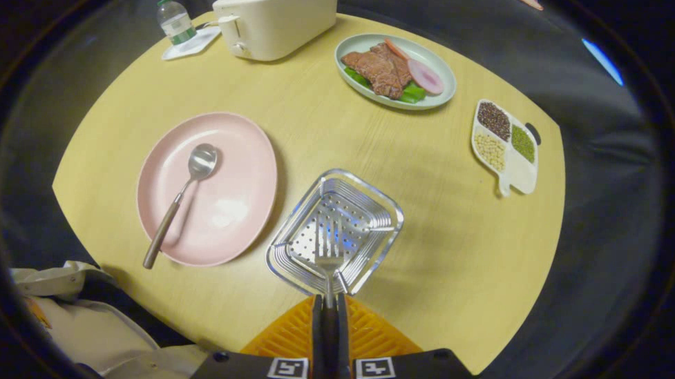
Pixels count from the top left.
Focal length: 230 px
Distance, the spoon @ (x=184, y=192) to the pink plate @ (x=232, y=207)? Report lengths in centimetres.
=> 7.8 centimetres.
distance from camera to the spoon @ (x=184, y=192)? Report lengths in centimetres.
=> 25.4 centimetres.
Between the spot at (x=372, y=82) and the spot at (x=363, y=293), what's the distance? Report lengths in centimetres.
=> 32.0 centimetres.
